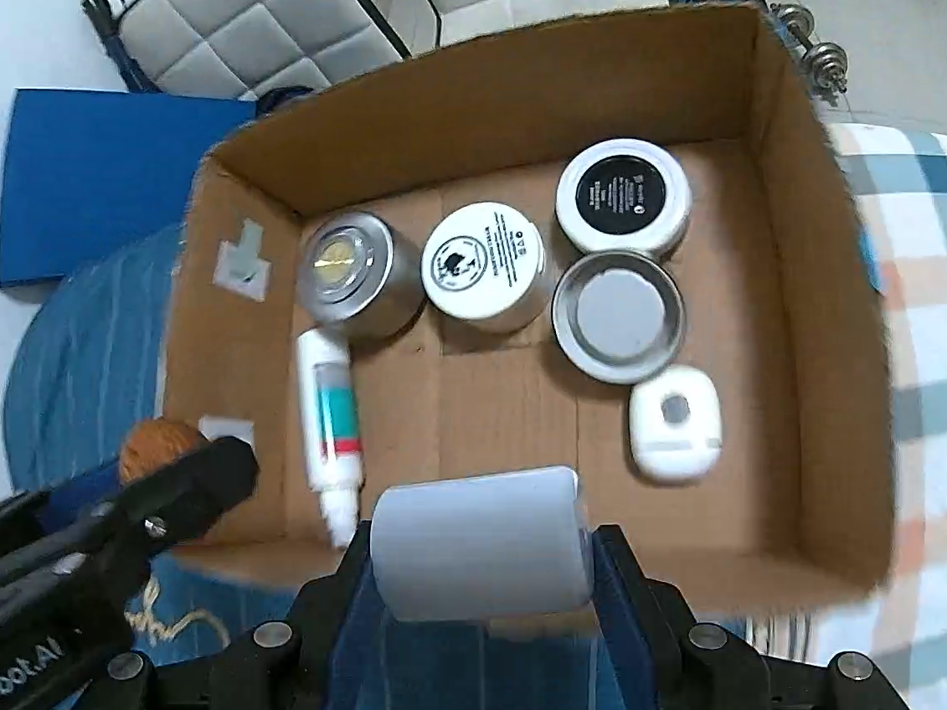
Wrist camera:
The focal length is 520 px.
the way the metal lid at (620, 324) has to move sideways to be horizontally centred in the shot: left.
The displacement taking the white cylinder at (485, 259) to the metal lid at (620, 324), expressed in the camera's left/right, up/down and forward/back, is 63 millimetres right, 38 millimetres down and 27 millimetres back.
